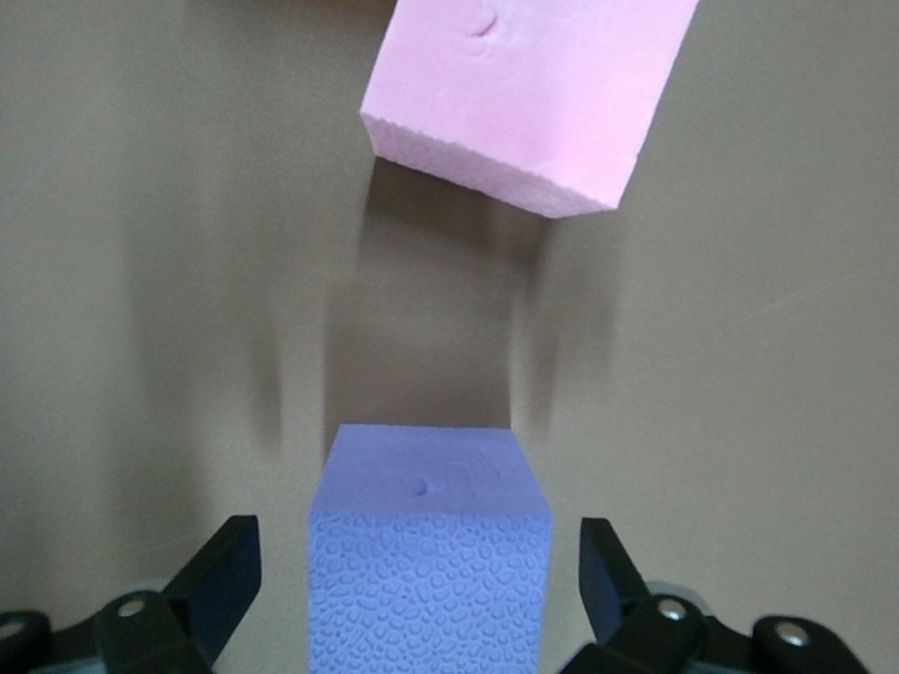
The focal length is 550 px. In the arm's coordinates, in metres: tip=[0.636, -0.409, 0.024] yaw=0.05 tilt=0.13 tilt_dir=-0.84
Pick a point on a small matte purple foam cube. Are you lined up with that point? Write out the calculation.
Small matte purple foam cube: pixel (431, 518)
Going straight down, the gripper lands at: (419, 548)
Offset right in the image: about 0.003 m
Offset up in the image: about 0.025 m
Image right, in the arm's axes = (cos(yaw), sin(yaw)) = (cos(0.05), sin(0.05)) = (0.999, 0.050)
Image up, in the arm's axes = (-sin(yaw), cos(yaw)) = (-0.050, 0.999)
Move = offset right * image right + offset up * image up = 0.003 * (0.999, 0.050) + 0.025 * (-0.050, 0.999) = (0.002, 0.025) m
New position = tip + move = (0.636, -0.409) + (0.002, 0.025) = (0.638, -0.384) m
Distance to move = sqrt(0.002^2 + 0.025^2) = 0.025 m
Lined up (within 0.02 m)? 0.025 >= 0.02, so no
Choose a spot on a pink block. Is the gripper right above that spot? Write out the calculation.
Pink block: pixel (523, 101)
Going straight down, the gripper lands at: (419, 548)
Offset right in the image: about 0.025 m
Offset up in the image: about 0.120 m
Image right, in the arm's axes = (cos(yaw), sin(yaw)) = (cos(0.05), sin(0.05)) = (0.999, 0.050)
Image up, in the arm's axes = (-sin(yaw), cos(yaw)) = (-0.050, 0.999)
Move = offset right * image right + offset up * image up = 0.025 * (0.999, 0.050) + 0.120 * (-0.050, 0.999) = (0.019, 0.121) m
New position = tip + move = (0.636, -0.409) + (0.019, 0.121) = (0.655, -0.288) m
Distance to move = sqrt(0.019^2 + 0.121^2) = 0.122 m
Lined up (within 0.02 m)? 0.122 >= 0.02, so no
